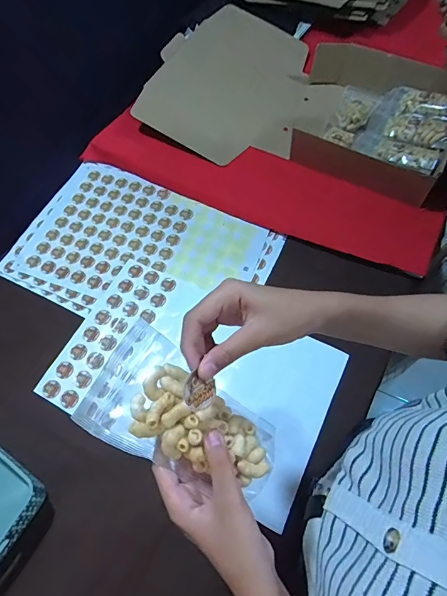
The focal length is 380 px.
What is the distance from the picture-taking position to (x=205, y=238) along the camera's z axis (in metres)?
0.81

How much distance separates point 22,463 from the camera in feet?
2.07

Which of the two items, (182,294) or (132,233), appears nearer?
(182,294)

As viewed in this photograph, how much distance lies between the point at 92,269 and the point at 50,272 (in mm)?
86

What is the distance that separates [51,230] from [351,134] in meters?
0.71

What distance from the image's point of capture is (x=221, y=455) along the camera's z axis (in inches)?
11.74

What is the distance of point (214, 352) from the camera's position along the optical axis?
294mm

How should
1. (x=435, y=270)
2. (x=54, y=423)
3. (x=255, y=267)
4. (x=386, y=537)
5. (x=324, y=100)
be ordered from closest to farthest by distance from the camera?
(x=386, y=537) → (x=54, y=423) → (x=255, y=267) → (x=435, y=270) → (x=324, y=100)

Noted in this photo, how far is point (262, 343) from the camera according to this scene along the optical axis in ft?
0.98

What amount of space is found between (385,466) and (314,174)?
2.371ft

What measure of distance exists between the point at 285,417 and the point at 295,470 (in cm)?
8.3

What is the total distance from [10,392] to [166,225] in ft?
1.49

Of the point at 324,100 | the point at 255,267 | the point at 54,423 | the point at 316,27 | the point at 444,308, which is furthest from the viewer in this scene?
the point at 316,27

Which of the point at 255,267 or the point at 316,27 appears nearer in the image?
the point at 255,267

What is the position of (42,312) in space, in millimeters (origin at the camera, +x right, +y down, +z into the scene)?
(-409, 33, 860)

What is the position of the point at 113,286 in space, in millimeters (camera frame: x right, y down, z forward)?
(-222, -24, 772)

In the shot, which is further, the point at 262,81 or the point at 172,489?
the point at 262,81

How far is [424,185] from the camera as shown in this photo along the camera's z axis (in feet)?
2.48

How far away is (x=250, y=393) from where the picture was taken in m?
0.66

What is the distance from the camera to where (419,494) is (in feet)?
0.93

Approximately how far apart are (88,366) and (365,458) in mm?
504

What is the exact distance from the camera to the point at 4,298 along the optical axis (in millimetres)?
821

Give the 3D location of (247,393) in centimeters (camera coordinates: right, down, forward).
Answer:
(4.1, 16.7, 66.2)
